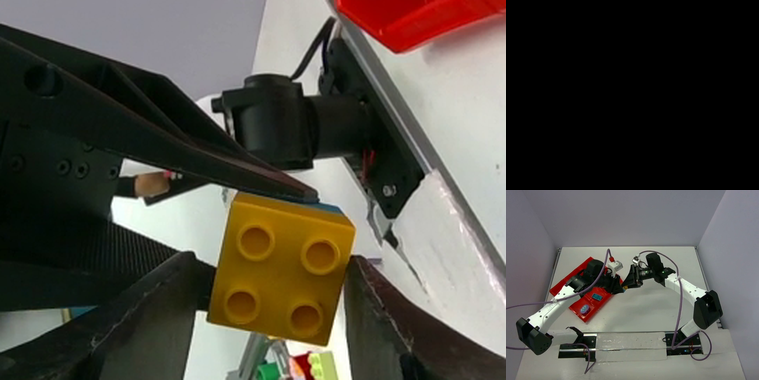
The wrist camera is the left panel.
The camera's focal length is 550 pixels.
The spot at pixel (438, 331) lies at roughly 8.9 centimetres from the camera.
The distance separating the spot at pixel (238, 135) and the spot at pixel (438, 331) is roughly 40.0 centimetres.
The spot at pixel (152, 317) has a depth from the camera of 10.6 centimetres.
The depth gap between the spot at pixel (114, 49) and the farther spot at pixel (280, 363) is 16.3 centimetres.
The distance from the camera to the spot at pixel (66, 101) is 14.0 centimetres.
